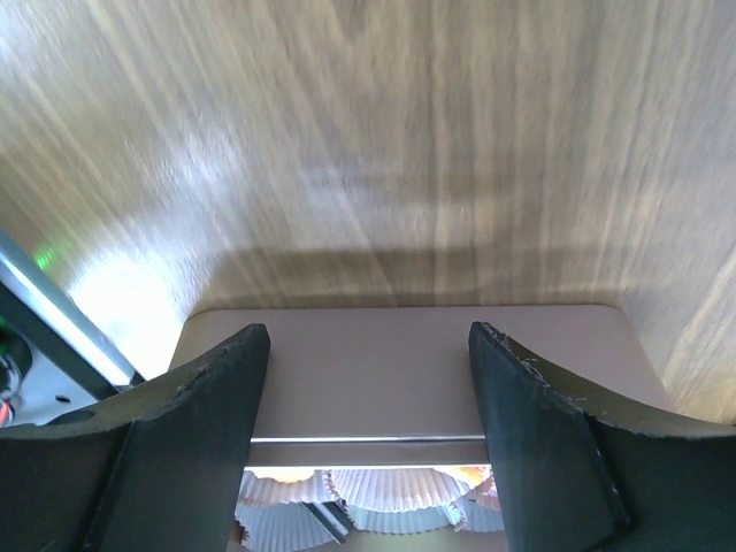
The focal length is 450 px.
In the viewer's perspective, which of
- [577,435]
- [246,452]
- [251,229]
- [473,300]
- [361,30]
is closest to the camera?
[577,435]

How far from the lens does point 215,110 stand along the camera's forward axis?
0.381 feet

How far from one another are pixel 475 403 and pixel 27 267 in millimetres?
160

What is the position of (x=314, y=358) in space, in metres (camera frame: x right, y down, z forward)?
(-0.020, 0.029, 0.153)

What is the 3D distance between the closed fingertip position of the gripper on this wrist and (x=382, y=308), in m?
0.022

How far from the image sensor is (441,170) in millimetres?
129

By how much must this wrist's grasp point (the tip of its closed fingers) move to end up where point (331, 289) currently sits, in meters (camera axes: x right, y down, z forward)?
(-0.013, -0.012, 0.015)

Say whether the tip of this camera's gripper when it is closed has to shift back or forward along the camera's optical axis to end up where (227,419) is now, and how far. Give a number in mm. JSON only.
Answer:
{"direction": "back", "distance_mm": 42}

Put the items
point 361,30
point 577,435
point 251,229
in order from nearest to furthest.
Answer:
1. point 577,435
2. point 361,30
3. point 251,229

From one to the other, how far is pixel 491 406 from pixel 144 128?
120mm

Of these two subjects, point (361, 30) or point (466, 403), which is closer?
point (361, 30)

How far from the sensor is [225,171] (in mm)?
129

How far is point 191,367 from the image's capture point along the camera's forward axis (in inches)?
3.97

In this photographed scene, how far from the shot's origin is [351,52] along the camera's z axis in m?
0.106

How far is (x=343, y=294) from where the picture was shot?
0.546 ft

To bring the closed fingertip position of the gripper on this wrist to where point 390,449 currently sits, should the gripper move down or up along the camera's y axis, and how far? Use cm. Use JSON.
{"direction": "down", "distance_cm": 3.5}

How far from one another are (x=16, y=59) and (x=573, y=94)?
137mm

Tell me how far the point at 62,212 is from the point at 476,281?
138 millimetres

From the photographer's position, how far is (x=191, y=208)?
138 millimetres

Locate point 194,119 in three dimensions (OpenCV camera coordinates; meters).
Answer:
(-0.047, -0.041, 0.118)

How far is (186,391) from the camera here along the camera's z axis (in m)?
0.087

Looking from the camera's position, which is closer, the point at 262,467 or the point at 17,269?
the point at 262,467

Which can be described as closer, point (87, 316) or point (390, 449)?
point (390, 449)

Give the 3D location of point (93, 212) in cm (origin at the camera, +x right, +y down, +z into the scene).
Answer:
(-8.7, -1.9, 13.8)

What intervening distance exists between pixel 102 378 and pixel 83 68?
0.480 ft

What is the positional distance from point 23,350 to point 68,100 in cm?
10.8

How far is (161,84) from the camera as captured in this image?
4.37 inches
